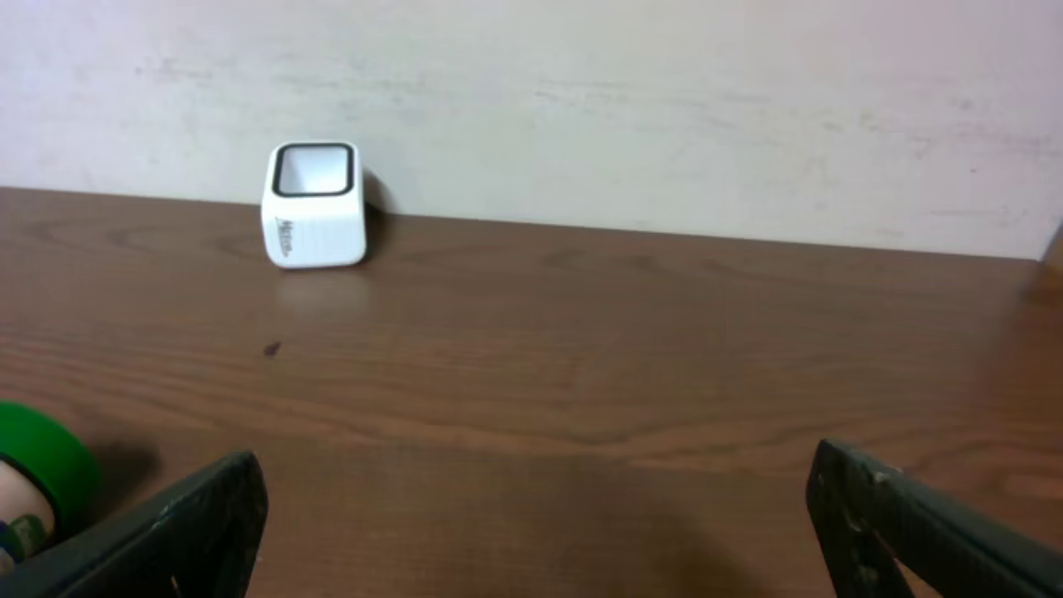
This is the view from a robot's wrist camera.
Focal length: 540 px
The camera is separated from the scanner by 18.8 in.
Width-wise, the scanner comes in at 3.5 in.
